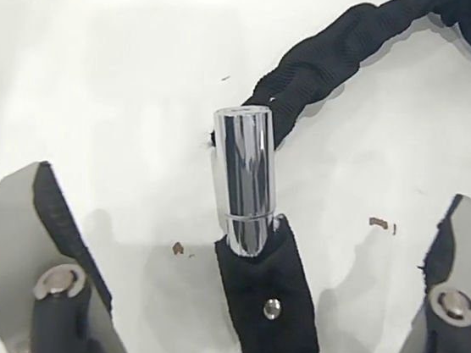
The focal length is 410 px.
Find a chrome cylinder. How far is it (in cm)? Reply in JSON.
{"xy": [241, 131], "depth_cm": 12.1}
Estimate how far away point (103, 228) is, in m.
0.157
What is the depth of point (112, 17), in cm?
18.2
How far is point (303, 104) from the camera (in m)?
0.160
